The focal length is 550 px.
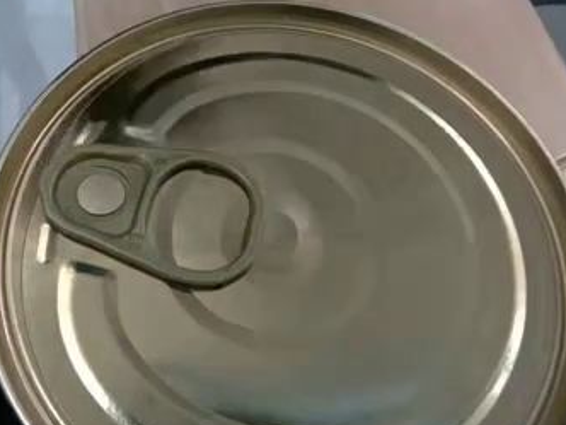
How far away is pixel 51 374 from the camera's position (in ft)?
0.232

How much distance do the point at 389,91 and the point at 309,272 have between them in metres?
0.033

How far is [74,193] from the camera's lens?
80mm

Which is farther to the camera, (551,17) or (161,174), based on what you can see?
(551,17)

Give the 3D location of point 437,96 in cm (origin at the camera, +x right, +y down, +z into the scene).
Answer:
(2.5, -1.9, 9.3)

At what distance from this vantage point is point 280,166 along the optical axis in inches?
3.57

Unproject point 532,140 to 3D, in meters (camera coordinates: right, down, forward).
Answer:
(0.038, -0.011, 0.090)

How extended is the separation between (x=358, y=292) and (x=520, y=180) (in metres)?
0.031

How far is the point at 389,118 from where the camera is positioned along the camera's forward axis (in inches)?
3.66

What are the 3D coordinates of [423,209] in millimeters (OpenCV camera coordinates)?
(22, 0, 89)

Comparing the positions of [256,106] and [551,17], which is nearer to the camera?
[256,106]

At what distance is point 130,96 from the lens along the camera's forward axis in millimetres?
89

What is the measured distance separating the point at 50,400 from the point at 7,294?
0.053 feet

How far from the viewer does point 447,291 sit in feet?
0.276

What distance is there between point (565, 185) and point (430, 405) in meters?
0.039

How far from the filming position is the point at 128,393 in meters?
0.073

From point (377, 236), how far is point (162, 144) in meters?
0.037

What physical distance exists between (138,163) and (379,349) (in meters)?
0.045

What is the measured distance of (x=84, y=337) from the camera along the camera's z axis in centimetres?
7.4

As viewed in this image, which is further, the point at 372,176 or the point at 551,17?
the point at 551,17

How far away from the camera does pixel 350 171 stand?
0.091 meters
